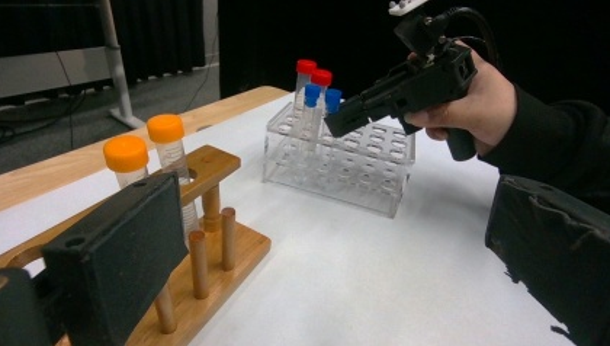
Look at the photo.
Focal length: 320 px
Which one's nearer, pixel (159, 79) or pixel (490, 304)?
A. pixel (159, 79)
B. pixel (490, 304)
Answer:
B. pixel (490, 304)
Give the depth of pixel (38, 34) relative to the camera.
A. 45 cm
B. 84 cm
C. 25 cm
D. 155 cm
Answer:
D. 155 cm
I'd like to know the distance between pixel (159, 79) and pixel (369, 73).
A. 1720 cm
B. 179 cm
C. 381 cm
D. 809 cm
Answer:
B. 179 cm
